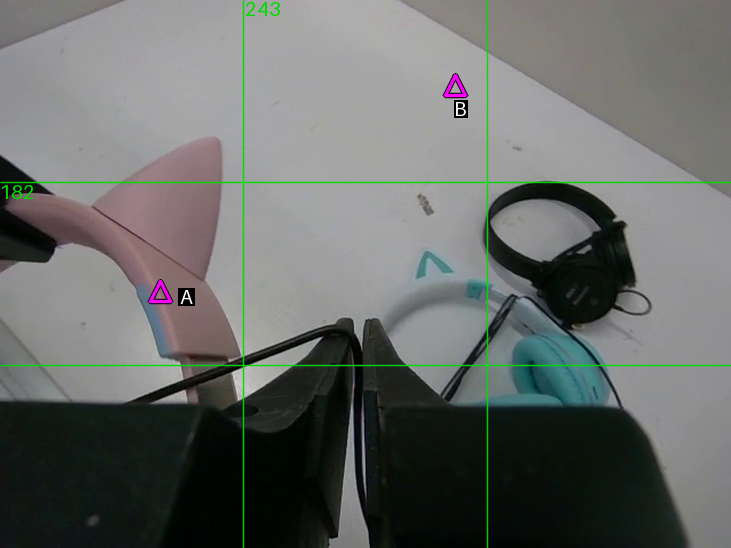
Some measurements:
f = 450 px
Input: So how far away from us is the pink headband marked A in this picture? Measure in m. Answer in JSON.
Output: {"answer_m": 0.122}
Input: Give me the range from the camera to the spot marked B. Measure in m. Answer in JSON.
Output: {"answer_m": 0.635}
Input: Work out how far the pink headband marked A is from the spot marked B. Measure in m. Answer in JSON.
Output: {"answer_m": 0.604}
